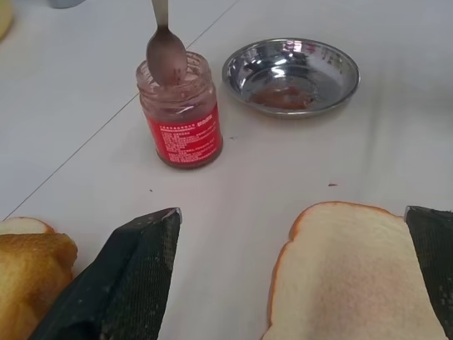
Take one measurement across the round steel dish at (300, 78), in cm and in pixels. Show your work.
True span ≈ 13.6 cm
Endpoints: (222, 78), (359, 78)
Apparent span = 359 − 222 = 137 px
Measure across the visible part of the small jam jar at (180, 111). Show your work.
True span ≈ 5.2 cm
Endpoints: (146, 119), (216, 104)
Apparent span = √((216 − 146)² + (119 − 104)²) = 72 px
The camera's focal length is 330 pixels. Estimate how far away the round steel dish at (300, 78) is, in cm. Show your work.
Depth = focal length × true span / apparent span = 330 × 13.6 / 137 = 32.8 cm
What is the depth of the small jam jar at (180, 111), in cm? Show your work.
Depth = focal length × true span / apparent span = 330 × 5.2 / 72 = 23.8 cm
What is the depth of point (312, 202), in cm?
25.1
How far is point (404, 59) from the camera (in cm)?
38.7
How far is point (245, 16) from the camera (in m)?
0.463
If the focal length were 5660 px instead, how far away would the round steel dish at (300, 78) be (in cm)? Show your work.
Depth = focal length × true span / apparent span = 5660 × 13.6 / 137 = 561.9 cm
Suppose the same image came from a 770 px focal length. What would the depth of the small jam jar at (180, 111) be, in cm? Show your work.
Depth = focal length × true span / apparent span = 770 × 5.2 / 72 = 55.6 cm
